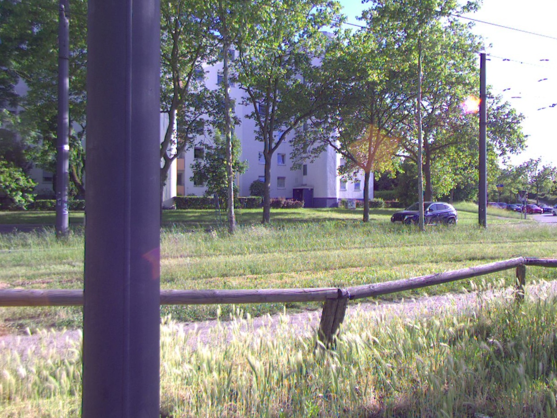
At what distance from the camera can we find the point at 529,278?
7714mm

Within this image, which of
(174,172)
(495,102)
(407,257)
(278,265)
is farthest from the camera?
(174,172)

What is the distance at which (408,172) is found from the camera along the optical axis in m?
48.4

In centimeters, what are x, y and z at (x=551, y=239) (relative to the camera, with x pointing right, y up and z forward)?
(976, -105, 1518)

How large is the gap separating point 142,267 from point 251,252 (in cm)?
333

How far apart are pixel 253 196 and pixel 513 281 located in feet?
126

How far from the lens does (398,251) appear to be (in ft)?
33.8

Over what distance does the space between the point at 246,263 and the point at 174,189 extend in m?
38.7

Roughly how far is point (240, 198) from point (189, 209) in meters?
10.1

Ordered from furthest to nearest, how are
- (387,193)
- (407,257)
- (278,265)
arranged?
(387,193) > (407,257) > (278,265)

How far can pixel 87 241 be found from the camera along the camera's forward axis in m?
12.8

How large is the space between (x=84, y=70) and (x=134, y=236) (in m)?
12.3

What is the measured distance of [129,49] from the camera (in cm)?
184

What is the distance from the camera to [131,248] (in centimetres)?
1062

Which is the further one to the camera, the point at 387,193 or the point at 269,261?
the point at 387,193

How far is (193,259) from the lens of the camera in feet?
28.3

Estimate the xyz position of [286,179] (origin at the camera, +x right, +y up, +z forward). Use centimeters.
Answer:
(102, 344, 5340)

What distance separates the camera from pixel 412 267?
8.45 m

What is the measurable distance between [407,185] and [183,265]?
44.2 metres

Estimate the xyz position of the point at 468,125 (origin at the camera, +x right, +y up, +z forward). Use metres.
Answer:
(12.54, 5.32, 27.97)

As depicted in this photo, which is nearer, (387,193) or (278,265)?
(278,265)

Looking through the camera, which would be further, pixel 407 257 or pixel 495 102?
pixel 495 102

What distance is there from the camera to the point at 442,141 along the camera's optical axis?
113ft
